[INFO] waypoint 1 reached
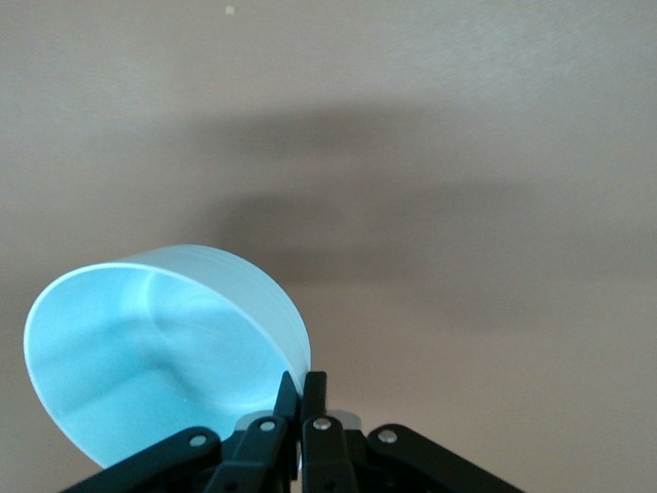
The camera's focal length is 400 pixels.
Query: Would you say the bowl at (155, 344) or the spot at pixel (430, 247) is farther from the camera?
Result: spot at pixel (430, 247)
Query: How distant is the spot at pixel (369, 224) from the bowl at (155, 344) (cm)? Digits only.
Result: 16.9
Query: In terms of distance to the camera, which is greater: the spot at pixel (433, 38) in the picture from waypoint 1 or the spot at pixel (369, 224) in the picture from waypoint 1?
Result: spot at pixel (369, 224) in the picture from waypoint 1
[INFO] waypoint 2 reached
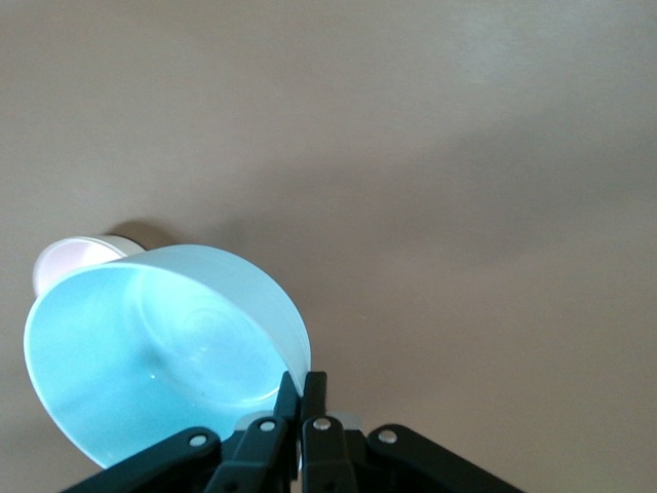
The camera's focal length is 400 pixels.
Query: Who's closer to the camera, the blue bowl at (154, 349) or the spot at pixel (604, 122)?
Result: blue bowl at (154, 349)
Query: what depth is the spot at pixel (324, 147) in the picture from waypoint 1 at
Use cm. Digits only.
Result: 28.6
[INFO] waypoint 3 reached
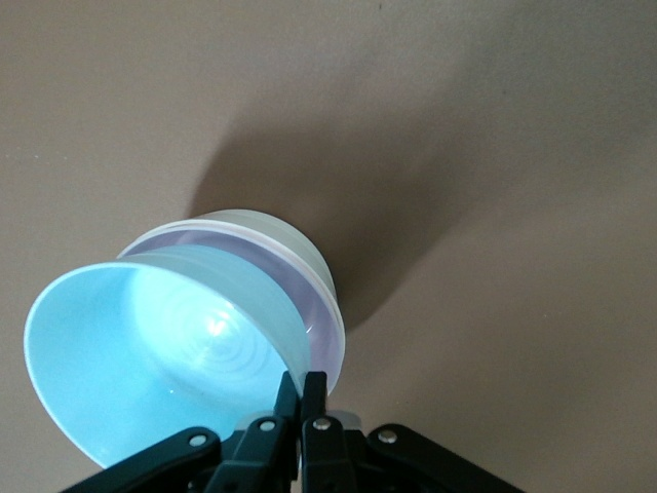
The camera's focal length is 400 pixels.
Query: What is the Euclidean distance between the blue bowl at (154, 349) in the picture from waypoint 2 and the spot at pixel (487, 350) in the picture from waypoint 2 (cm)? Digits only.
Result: 33.4
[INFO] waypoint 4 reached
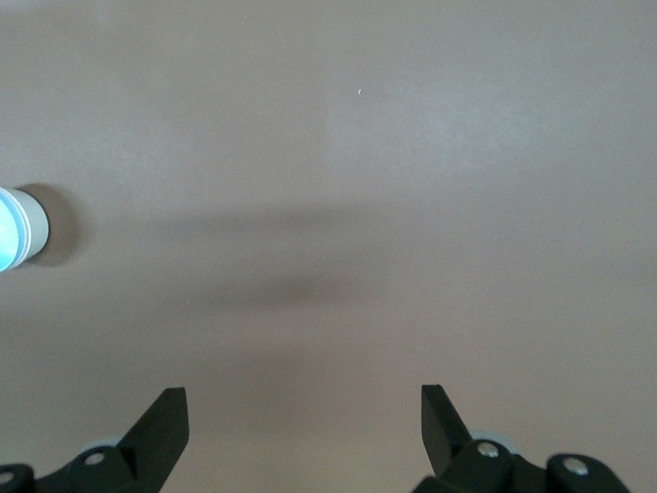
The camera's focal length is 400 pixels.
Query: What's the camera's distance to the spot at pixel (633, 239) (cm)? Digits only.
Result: 47.5
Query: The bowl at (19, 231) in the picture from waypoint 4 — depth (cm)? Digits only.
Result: 52.4
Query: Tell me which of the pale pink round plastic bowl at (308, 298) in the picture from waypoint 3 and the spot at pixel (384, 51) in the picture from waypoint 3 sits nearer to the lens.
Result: spot at pixel (384, 51) in the picture from waypoint 3
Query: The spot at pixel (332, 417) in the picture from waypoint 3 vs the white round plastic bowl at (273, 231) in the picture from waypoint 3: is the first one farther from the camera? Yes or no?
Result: No
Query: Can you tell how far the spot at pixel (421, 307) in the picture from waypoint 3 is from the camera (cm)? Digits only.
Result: 22.5
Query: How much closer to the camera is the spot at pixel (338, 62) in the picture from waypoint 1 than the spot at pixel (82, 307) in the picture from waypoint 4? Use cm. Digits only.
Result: 33.3
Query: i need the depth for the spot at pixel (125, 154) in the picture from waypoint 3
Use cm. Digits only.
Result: 21.0
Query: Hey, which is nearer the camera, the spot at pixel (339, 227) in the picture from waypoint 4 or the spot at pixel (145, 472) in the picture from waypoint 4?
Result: spot at pixel (145, 472) in the picture from waypoint 4
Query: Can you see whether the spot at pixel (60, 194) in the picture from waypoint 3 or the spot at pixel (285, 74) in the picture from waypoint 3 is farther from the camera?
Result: spot at pixel (60, 194) in the picture from waypoint 3
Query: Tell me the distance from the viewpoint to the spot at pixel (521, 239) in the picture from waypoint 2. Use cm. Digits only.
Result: 37.1
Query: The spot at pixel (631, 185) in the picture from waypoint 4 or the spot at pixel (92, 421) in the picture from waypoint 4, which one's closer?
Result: spot at pixel (631, 185) in the picture from waypoint 4
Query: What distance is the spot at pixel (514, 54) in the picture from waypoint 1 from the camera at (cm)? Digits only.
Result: 24.5
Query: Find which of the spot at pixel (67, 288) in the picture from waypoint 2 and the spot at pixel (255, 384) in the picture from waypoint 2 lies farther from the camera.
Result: spot at pixel (255, 384) in the picture from waypoint 2
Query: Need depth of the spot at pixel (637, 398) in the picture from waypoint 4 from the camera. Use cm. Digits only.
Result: 51.3
